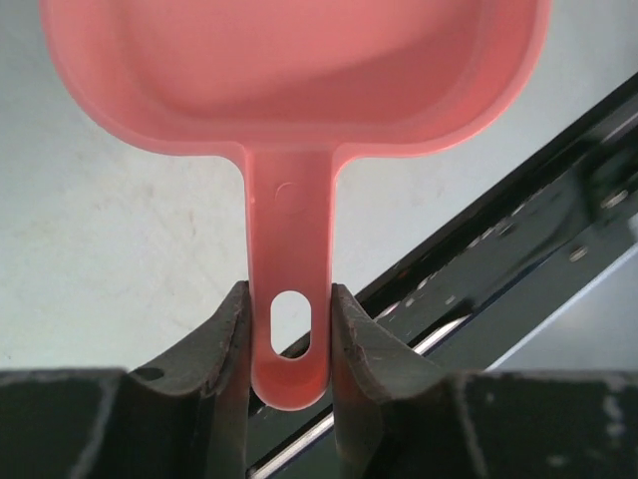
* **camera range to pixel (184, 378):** 68 mm
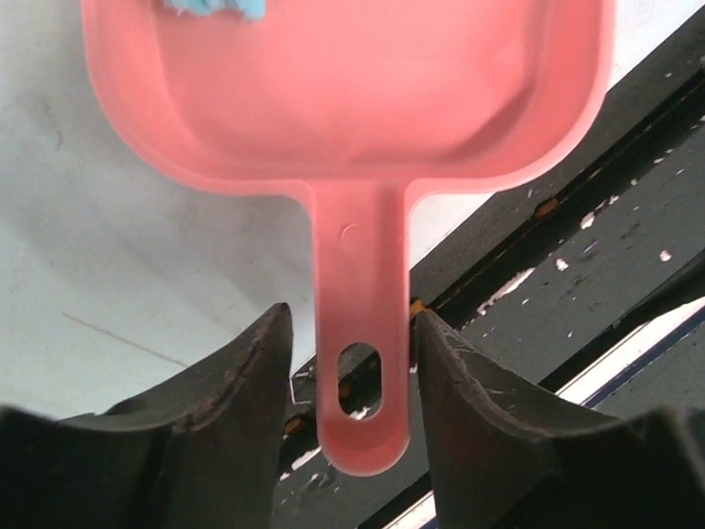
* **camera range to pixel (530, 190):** 167 mm
